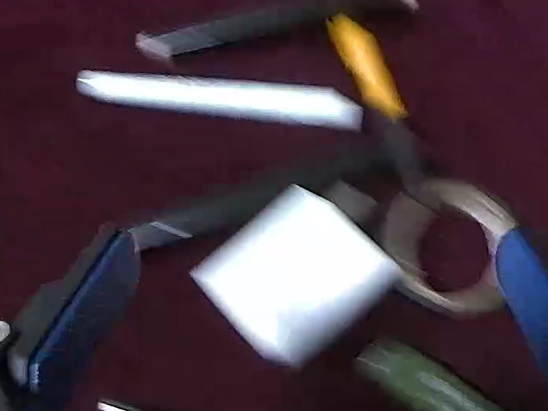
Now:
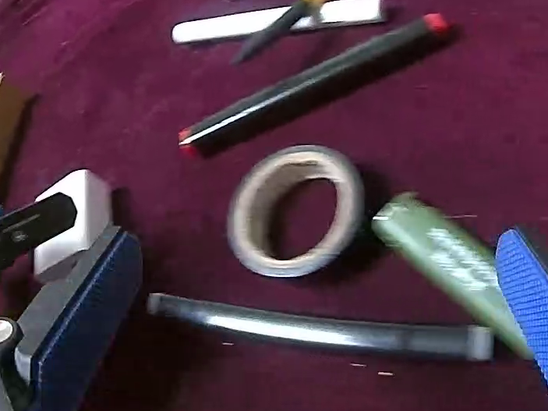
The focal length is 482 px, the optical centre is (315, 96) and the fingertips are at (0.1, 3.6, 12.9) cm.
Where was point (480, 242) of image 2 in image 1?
[470, 387]
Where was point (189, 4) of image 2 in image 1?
[101, 45]
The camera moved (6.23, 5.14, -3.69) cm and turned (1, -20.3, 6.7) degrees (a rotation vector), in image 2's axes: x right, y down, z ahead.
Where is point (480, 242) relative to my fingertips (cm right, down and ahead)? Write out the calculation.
In image 1: (470, 387)
Lens distortion: too large to triangulate
Estimated depth ≈ 15.5 cm
Right of the camera ≈ 5.7 cm
Down from the camera ≈ 5.1 cm
From the fingertips = (right, down, depth) - fingertips = (5.7, 5.1, 15.5) - (0.1, 3.6, 12.9) = (5.6, 1.5, 2.6) cm
Would the fingertips close on that exact spot? no
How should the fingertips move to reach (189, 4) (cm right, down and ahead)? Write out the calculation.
In image 1: (101, 45)
Lens distortion: too large to triangulate
Estimated depth ≈ 35.0 cm
Right of the camera ≈ -9.6 cm
Down from the camera ≈ -7.0 cm
From the fingertips = (right, down, depth) - fingertips = (-9.6, -7.0, 35.0) - (0.1, 3.6, 12.9) = (-9.7, -10.6, 22.1) cm
Would the fingertips close on that exact spot? no
